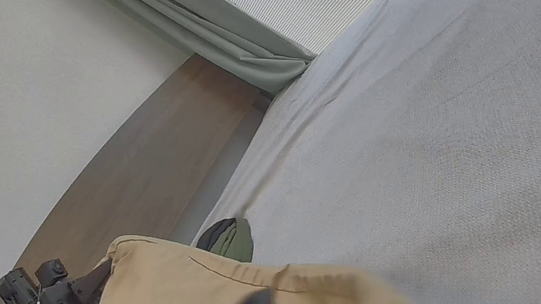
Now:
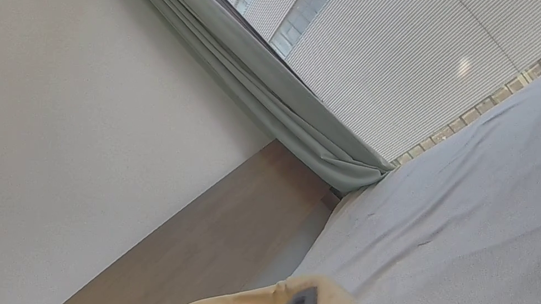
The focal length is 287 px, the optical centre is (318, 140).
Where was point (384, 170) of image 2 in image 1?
[308, 59]
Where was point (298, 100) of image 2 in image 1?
[205, 5]
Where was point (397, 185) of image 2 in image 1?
[317, 65]
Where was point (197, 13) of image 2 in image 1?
out of view
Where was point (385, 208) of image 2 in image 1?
[305, 89]
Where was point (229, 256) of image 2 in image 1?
[164, 178]
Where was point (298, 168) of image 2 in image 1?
[223, 78]
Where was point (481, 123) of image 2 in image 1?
out of view
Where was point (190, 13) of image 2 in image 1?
out of view
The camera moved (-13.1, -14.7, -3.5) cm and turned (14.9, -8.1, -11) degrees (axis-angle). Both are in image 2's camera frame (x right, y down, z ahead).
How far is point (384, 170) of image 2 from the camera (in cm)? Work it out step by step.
Same point in image 1: (308, 59)
Lens distortion: small
Without the rotation = (308, 59) rotated by (-14.9, 8.1, 11) degrees = (356, 138)
Parallax in y = 138 - 170 = -32 px
Pixels from centre = 138 - 140 = -2 px
Depth = (focal length * move down - pixels from centre * move ahead) / parallax = (287 * (-14.7) - (-2) * (-3.5)) / (-32) = (-4218.9 - 7) / (-32) = -4225.9 / (-32) = 132.1 cm
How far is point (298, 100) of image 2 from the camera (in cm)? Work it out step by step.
Same point in image 1: (205, 5)
Lens distortion: too large to triangulate
Depth by eye ≈ 133.3 cm
